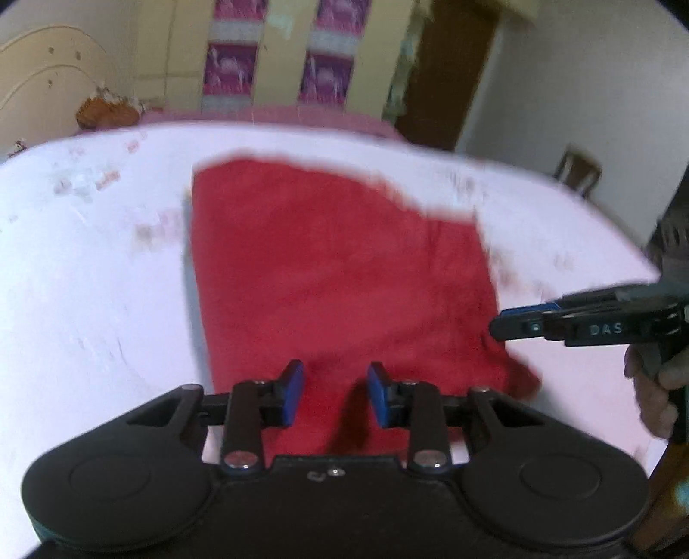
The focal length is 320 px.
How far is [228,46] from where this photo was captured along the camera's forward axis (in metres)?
1.697

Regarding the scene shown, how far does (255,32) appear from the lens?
5.483 ft

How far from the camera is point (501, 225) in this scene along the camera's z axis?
483 mm

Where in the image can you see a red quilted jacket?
(336, 274)

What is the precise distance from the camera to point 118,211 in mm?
308

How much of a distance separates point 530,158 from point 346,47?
1826 millimetres

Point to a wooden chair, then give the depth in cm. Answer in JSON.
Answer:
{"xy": [577, 170], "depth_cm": 186.7}

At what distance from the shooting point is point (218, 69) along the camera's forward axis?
5.923ft

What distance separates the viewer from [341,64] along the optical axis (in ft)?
6.594

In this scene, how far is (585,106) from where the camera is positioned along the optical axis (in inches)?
65.16

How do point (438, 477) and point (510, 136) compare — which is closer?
point (438, 477)

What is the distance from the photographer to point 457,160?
72.4 centimetres

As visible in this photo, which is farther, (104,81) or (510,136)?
(510,136)

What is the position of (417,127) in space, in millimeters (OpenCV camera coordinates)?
(822, -1716, 2936)

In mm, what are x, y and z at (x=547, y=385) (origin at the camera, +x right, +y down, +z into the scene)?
(189, 82, 241)

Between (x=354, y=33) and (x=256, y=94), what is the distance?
886mm

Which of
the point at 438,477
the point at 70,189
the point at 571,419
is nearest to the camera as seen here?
the point at 438,477

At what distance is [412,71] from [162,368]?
3238mm

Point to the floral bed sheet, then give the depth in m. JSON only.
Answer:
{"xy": [86, 279], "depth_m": 0.226}

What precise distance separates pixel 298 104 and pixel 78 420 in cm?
256.4
